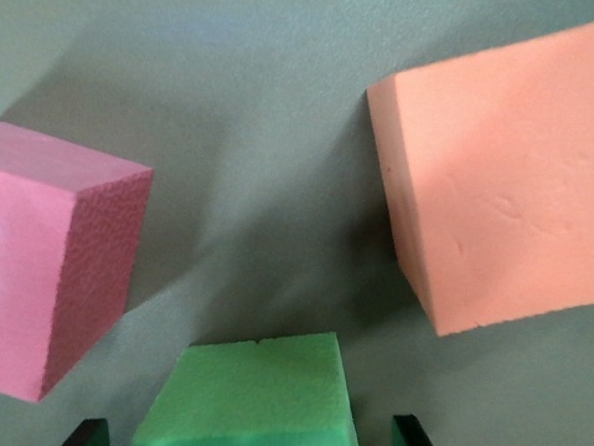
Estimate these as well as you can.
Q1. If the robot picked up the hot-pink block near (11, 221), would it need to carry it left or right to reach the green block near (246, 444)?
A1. Right.

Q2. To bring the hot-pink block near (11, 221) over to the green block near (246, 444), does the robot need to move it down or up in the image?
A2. Down.

